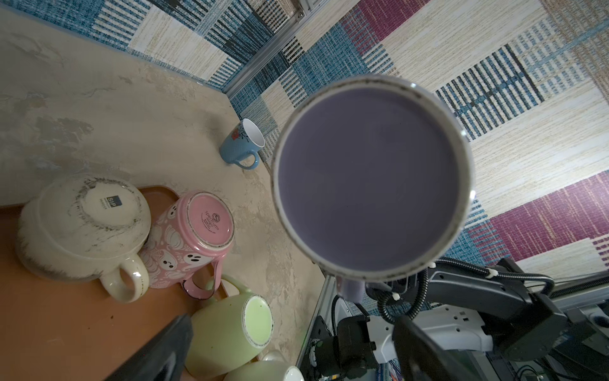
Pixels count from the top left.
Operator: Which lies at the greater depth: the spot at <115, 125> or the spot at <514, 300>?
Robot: spot at <115, 125>
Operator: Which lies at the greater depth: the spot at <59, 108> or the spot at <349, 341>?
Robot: spot at <349, 341>
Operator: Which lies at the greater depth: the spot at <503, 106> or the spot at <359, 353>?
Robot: spot at <503, 106>
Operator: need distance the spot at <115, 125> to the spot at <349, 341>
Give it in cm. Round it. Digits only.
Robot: 56
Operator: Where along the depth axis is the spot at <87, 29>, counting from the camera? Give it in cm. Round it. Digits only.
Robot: 41
